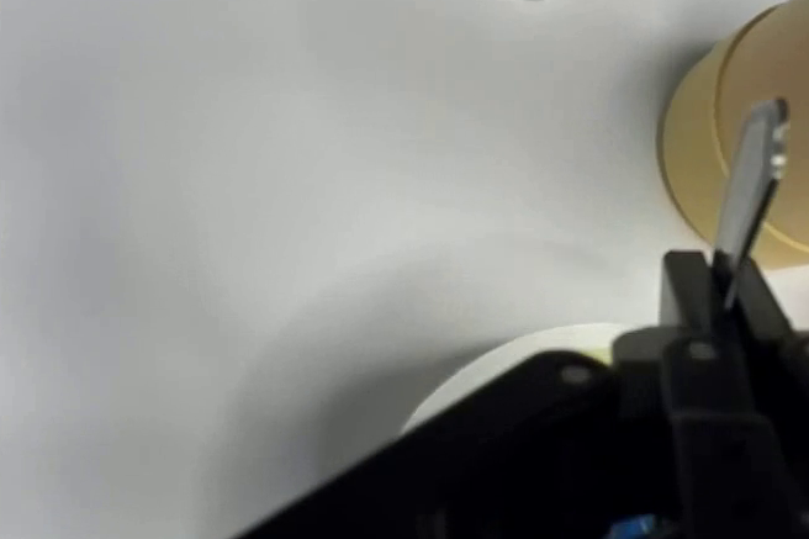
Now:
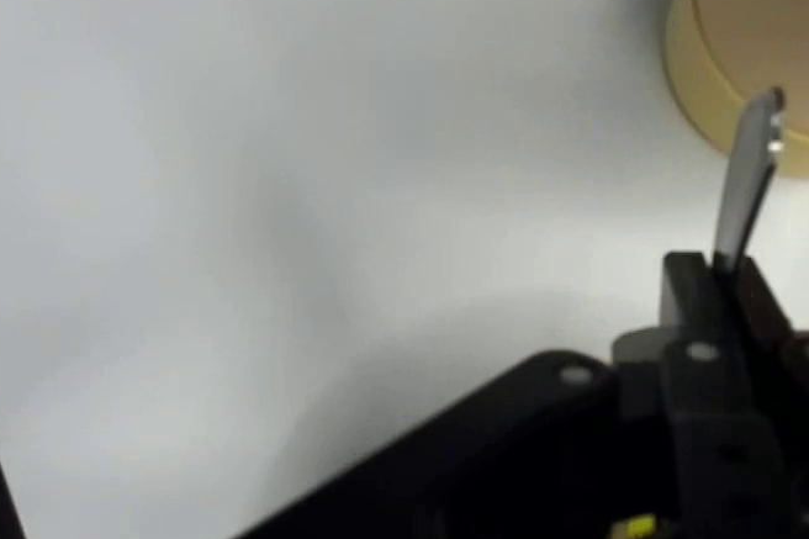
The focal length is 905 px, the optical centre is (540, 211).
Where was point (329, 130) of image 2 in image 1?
[356, 132]
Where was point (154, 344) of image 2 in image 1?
[149, 300]
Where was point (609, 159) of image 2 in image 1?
[597, 215]
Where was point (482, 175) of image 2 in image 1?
[486, 205]
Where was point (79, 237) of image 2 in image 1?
[92, 181]
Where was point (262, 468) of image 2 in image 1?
[233, 437]
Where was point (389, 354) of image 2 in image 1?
[372, 351]
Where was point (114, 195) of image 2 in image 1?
[135, 147]
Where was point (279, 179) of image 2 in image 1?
[300, 167]
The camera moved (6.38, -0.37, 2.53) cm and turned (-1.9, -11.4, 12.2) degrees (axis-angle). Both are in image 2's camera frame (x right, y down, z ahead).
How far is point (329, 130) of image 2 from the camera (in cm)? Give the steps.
Match in image 1: (356, 132)
Lens distortion: small
With the camera's turn undone = (356, 132) rotated by (1.9, 11.4, -12.2) degrees = (522, 125)
Shift in x = 522 − 329 = 193 px
Pixels from centre = 522 − 540 = -18 px
Depth = (focal length × move right − pixels from centre × move ahead) ÷ shift = (905 × 6.38 − (-18) × 2.53) ÷ 193 = (5773.9 − (-45.54)) ÷ 193 = 5819.44 ÷ 193 = 30.2 cm
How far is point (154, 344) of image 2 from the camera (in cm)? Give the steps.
Match in image 1: (149, 300)
Lens distortion: small
With the camera's turn undone = (149, 300) rotated by (1.9, 11.4, -12.2) degrees = (370, 323)
Shift in x = 370 − 154 = 216 px
Pixels from centre = 370 − 540 = -170 px
Depth = (focal length × move right − pixels from centre × move ahead) ÷ shift = (905 × 6.38 − (-170) × 2.53) ÷ 216 = (5773.9 − (-430.1)) ÷ 216 = 6204 ÷ 216 = 28.7 cm
